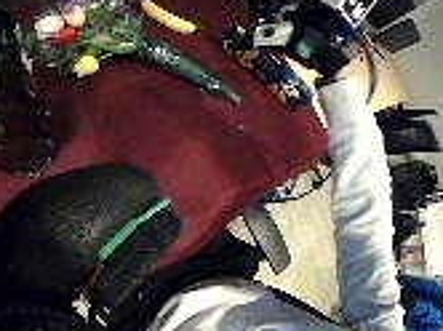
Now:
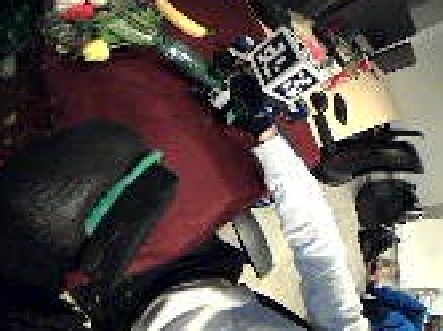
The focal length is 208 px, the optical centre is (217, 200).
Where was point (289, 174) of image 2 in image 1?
moved
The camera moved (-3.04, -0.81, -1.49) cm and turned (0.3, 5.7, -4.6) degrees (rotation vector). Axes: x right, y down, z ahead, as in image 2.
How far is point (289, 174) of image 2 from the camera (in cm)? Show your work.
In image 1: it moved, so can't triangulate
Depth ≈ 38.3 cm
